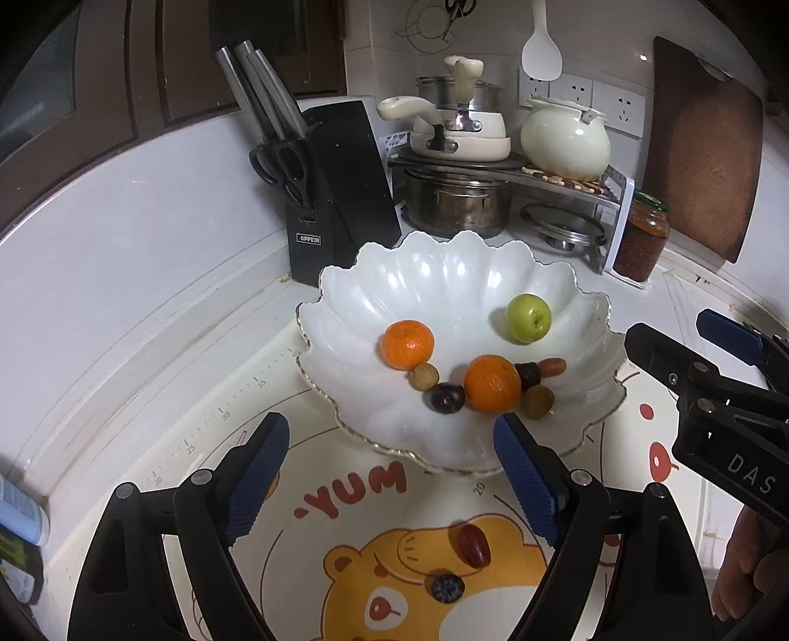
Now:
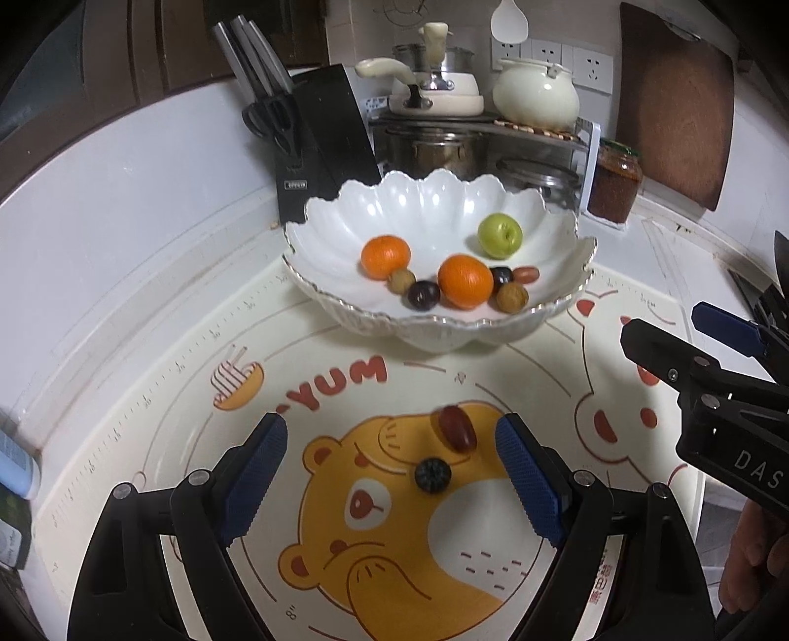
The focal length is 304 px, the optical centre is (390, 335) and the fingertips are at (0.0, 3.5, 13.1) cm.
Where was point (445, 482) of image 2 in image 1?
[458, 596]
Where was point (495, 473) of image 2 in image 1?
[505, 582]
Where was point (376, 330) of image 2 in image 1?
[395, 440]
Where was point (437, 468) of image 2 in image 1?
[452, 586]
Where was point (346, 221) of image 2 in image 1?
[365, 294]
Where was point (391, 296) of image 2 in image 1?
[412, 392]
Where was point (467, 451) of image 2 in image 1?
[480, 566]
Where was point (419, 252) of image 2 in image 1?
[442, 332]
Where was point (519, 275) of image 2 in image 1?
[546, 369]
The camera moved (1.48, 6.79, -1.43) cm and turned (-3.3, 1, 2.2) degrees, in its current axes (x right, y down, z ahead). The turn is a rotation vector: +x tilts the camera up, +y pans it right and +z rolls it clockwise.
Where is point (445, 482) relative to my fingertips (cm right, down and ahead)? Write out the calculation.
In image 1: (458, 596)
Lens distortion: too large to triangulate
Depth ≈ 15.5 cm
Right of the camera ≈ 3.0 cm
Down from the camera ≈ 8.3 cm
Offset = (right, down, depth) - fingertips = (3.0, 8.3, 15.5) - (0.0, 3.5, 13.1) = (3.0, 4.8, 2.4) cm
If I closed now, would that point be between the fingertips? no
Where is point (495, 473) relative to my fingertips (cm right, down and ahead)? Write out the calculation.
In image 1: (505, 582)
Lens distortion: too large to triangulate
Depth ≈ 16.5 cm
Right of the camera ≈ 6.4 cm
Down from the camera ≈ 8.5 cm
Offset = (right, down, depth) - fingertips = (6.4, 8.5, 16.5) - (0.0, 3.5, 13.1) = (6.4, 5.0, 3.4) cm
If I closed now, would that point be between the fingertips? no
